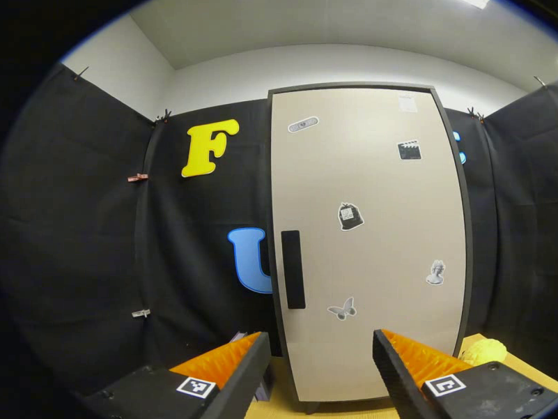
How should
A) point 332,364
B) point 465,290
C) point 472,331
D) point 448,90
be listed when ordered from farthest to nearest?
point 448,90, point 472,331, point 332,364, point 465,290

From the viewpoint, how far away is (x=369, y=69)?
98.1 centimetres

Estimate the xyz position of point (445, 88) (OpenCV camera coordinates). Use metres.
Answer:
(0.959, -0.897, 0.890)

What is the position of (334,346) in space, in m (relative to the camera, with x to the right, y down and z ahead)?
(0.097, 0.301, 0.347)

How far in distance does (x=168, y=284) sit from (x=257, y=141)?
2.796 feet

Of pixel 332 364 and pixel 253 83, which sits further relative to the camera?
pixel 253 83

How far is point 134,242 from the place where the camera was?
902mm

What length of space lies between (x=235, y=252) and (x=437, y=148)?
2.617 feet

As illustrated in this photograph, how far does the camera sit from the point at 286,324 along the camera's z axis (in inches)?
14.83

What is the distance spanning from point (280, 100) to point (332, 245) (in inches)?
14.52

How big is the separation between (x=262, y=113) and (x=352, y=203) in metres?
0.855

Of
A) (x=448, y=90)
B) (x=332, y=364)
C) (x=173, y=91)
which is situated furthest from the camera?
(x=173, y=91)

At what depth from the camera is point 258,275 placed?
2.791ft

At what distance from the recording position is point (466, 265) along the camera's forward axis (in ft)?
0.979

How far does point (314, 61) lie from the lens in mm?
1045

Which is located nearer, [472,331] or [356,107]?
[356,107]

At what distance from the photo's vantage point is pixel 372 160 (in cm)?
38.0

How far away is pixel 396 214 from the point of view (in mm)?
354

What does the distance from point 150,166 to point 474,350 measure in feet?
5.361

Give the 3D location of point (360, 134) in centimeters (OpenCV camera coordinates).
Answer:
(15.3, -16.9, 39.3)

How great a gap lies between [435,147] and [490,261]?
962 mm

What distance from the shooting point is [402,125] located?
0.373 metres

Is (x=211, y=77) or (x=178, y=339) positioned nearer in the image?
(x=178, y=339)
